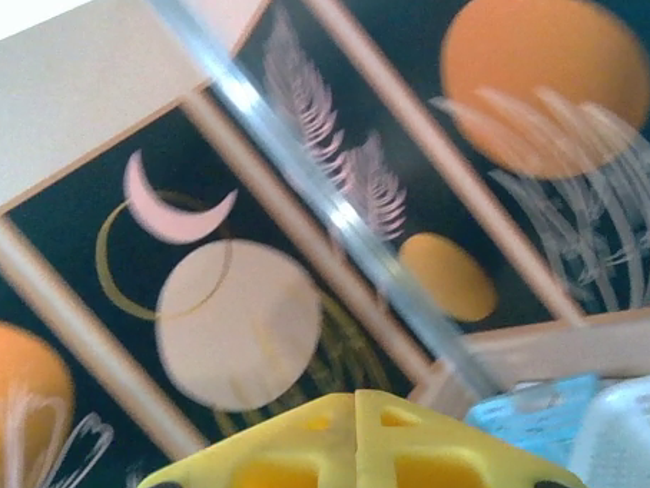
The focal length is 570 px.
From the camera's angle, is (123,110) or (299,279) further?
(299,279)

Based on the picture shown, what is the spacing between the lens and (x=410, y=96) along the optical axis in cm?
72.0

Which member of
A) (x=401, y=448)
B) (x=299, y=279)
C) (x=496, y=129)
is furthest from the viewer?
(x=299, y=279)

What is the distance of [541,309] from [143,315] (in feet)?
1.860

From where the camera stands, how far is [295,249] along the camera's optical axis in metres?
0.931

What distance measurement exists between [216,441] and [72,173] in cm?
42.7

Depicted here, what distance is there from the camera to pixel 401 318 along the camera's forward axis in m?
0.991

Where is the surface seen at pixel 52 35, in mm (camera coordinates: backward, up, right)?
(-820, 307, -400)

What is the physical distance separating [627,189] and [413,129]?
278mm

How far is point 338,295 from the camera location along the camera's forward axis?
946 millimetres

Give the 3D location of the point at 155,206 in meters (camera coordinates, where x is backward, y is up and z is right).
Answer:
(-0.843, 0.056, -0.251)

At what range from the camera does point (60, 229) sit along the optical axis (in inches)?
30.59

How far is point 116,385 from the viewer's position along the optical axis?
0.770m

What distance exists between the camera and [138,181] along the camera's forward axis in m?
0.838

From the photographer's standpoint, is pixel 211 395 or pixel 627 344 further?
pixel 211 395

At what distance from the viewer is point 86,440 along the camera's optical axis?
74.0 centimetres

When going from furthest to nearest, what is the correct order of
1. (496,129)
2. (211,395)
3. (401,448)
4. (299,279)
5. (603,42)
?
(299,279), (211,395), (496,129), (603,42), (401,448)

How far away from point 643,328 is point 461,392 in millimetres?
373

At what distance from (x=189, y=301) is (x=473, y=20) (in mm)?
540

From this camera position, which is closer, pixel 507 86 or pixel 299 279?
pixel 507 86

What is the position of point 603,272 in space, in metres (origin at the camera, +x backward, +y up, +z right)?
(-0.696, -0.036, 0.348)

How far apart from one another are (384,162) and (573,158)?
0.289 meters

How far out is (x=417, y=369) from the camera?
97.9cm
